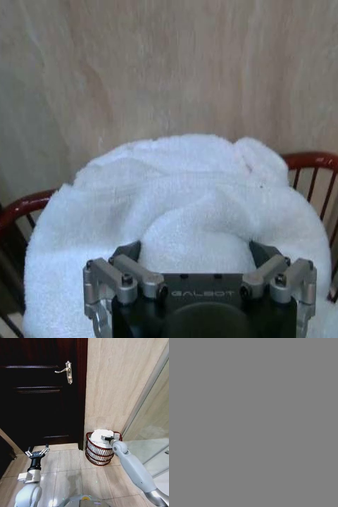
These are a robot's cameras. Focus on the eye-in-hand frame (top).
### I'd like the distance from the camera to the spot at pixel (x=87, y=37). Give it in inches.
9.1 inches.

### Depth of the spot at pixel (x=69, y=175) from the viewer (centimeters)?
30.3 centimeters.

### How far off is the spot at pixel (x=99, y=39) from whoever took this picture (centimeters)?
23.3 centimeters.

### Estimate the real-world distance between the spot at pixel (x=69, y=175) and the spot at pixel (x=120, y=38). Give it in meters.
0.148 meters.

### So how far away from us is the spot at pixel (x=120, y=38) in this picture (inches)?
9.2 inches.

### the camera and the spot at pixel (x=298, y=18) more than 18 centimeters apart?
Yes.

